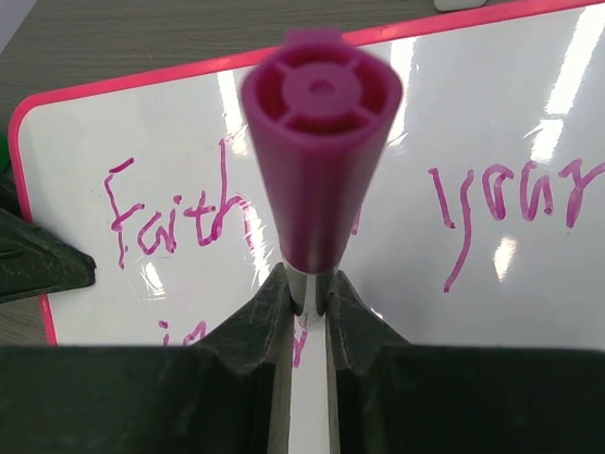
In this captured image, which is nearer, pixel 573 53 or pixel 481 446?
pixel 481 446

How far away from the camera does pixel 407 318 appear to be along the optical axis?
7.06 inches

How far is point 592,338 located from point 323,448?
0.125 metres

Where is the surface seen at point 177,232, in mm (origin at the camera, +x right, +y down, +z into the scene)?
(-61, 3, 211)

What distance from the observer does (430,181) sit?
169 millimetres

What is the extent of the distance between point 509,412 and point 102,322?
245 millimetres

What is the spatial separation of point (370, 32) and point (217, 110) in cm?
7.4

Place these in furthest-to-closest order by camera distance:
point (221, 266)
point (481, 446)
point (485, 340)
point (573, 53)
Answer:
point (221, 266) > point (485, 340) > point (573, 53) > point (481, 446)

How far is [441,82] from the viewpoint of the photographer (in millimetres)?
161

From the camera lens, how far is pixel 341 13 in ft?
1.391

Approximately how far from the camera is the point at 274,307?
4.05 inches

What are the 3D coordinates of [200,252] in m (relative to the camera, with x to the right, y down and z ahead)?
(-0.049, 0.012, 0.209)

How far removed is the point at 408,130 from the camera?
16.9 cm

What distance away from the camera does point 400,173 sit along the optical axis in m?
0.173

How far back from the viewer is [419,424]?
32 millimetres

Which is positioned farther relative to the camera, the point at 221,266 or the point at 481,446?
the point at 221,266

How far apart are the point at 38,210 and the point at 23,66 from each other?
453 mm

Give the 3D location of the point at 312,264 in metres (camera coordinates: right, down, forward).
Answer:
(0.002, 0.007, 0.084)

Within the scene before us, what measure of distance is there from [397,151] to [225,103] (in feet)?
0.258

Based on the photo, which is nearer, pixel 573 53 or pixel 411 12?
pixel 573 53

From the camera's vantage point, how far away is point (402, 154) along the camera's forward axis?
171 millimetres

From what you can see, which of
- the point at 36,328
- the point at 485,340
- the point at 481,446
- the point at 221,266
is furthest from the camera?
the point at 36,328

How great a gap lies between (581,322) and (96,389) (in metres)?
0.173
